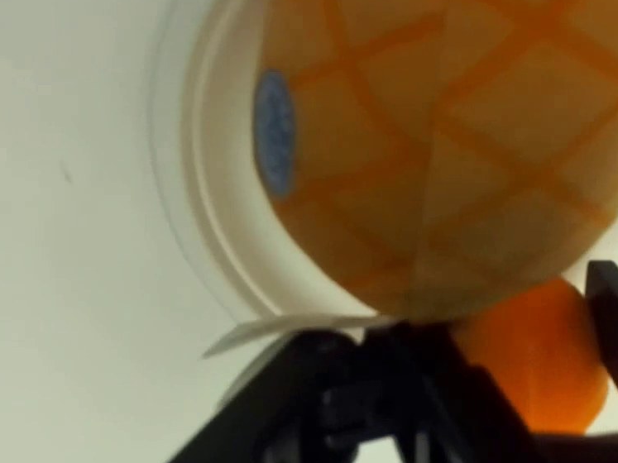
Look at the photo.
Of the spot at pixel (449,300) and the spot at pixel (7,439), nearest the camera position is the spot at pixel (449,300).
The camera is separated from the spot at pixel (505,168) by 8 centimeters.
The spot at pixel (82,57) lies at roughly 19 centimeters from the camera.
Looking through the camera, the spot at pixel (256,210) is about 21 centimeters away.
